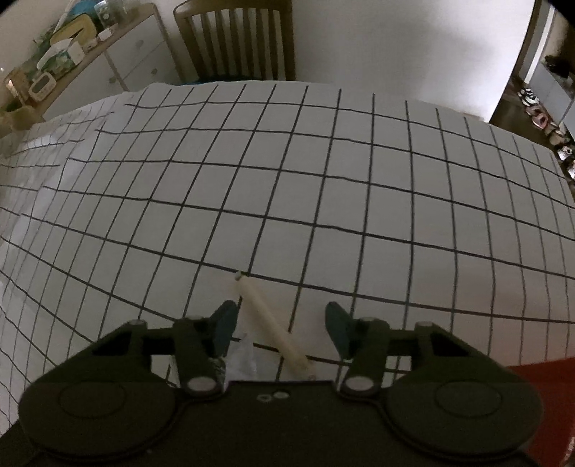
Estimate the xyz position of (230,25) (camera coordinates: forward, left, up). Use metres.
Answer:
(0.658, 0.173, 0.733)

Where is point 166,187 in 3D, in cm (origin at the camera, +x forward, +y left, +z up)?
(22.7, 10.7, 5.3)

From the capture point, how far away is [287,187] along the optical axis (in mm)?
211

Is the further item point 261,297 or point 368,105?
point 368,105

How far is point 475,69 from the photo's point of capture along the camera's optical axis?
1.924 feet

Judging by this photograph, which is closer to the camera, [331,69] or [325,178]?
[325,178]

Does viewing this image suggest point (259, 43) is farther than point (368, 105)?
Yes

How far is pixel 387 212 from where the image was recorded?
0.634ft

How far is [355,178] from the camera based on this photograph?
0.683 ft

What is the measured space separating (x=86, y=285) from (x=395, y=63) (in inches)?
39.71

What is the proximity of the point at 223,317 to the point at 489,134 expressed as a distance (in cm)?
32.5

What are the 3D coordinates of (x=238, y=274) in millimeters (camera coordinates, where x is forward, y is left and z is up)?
(182, 30, -20)

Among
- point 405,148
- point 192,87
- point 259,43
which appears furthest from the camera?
point 259,43

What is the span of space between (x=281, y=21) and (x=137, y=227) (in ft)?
2.330

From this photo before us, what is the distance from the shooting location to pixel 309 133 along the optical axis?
23.4cm

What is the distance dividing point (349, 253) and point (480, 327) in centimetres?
11.6

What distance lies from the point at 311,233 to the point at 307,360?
89 mm

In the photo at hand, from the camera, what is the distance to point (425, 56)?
2.074 feet

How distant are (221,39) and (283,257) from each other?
0.921 metres

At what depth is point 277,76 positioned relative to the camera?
0.764 meters

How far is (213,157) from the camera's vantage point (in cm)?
23.5

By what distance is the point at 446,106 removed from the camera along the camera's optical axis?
783 millimetres

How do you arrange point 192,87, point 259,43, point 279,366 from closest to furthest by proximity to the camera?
point 279,366, point 192,87, point 259,43
